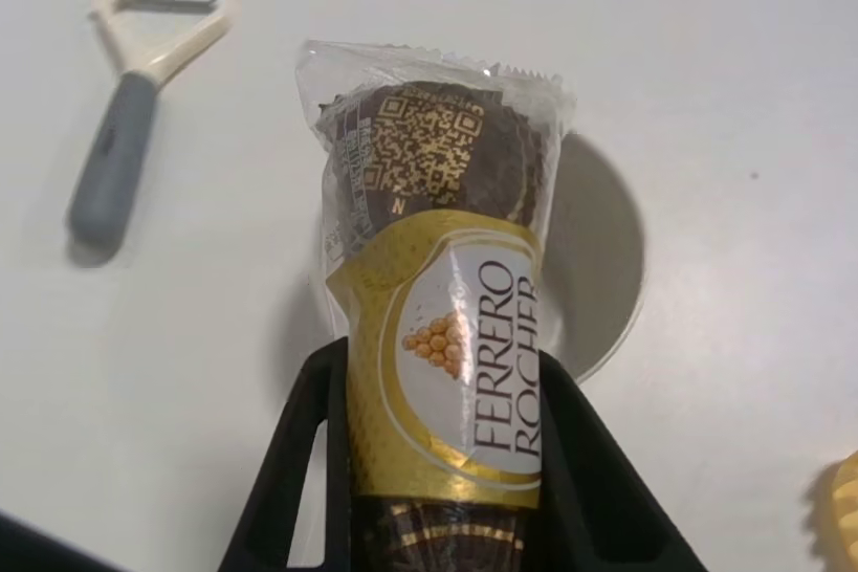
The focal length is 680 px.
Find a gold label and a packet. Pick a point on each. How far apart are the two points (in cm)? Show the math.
Gold label: pixel (434, 289), depth ≈ 9.2 cm
Packet: pixel (439, 127), depth ≈ 10.0 cm
Offset across the image ≈ 2.5 cm
Depth offset = 10.0 - 9.2 = 0.8 cm
Distance = √(offset across the image² + depth offset²) = √(2.5² + 0.8²) = 2.6 cm
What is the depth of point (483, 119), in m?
0.101
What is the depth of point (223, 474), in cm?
28.0
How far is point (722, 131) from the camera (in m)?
0.287
